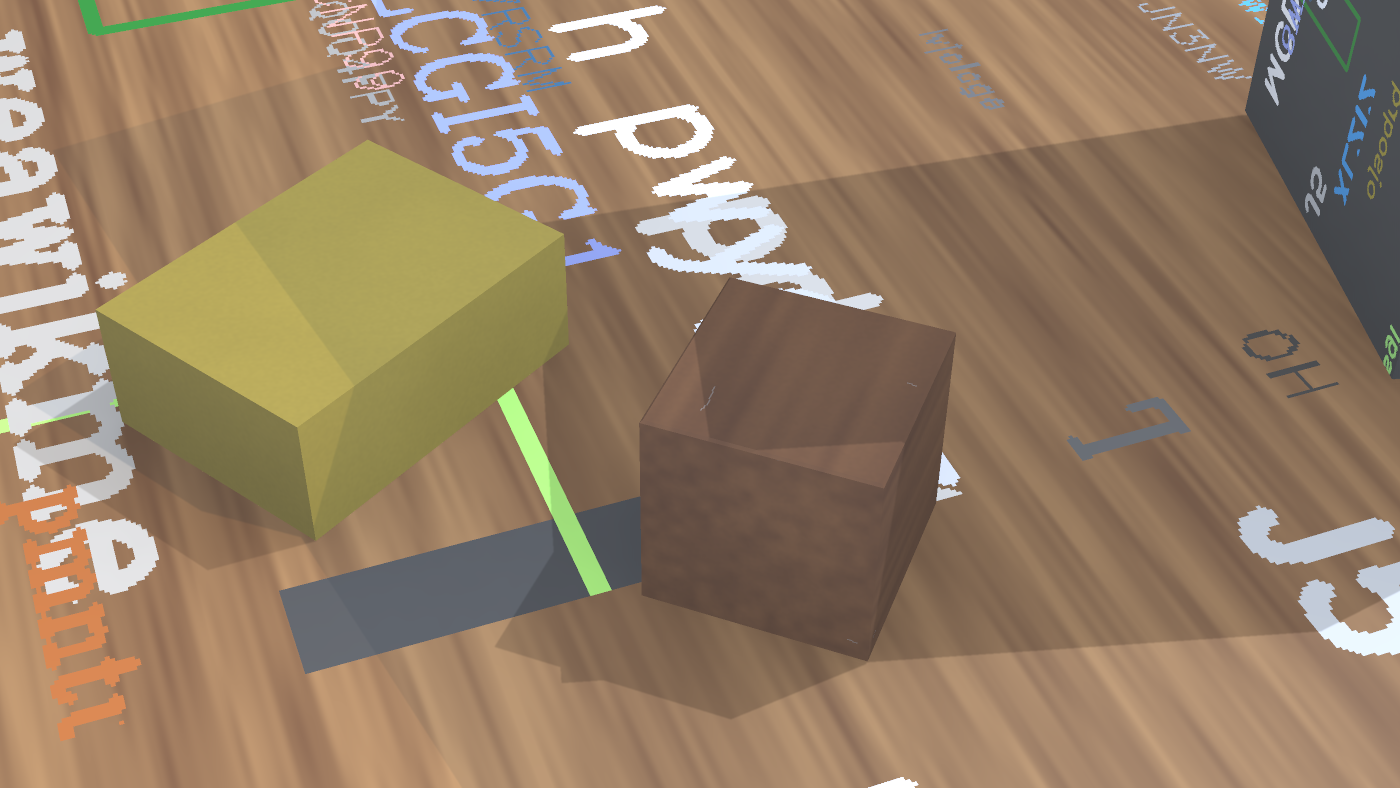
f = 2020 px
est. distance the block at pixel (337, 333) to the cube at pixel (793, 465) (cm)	7.0
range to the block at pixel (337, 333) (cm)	26.9
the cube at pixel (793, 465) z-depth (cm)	23.6
